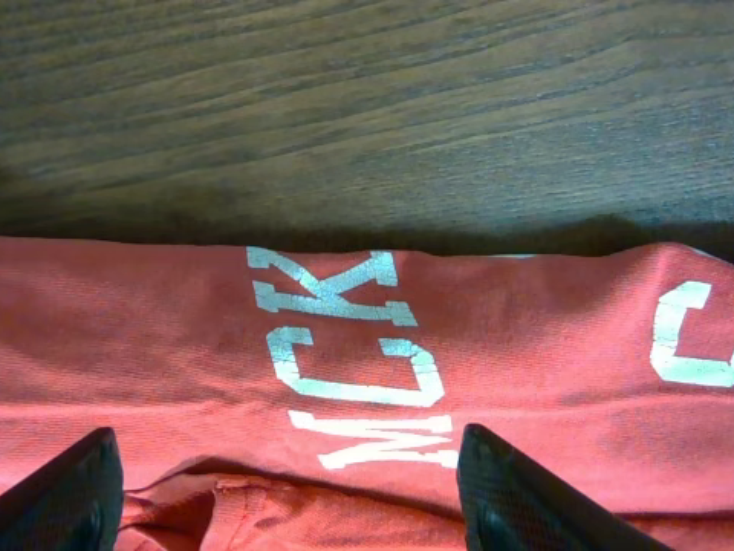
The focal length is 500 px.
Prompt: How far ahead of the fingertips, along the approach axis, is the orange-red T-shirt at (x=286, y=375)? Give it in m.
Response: 0.029 m

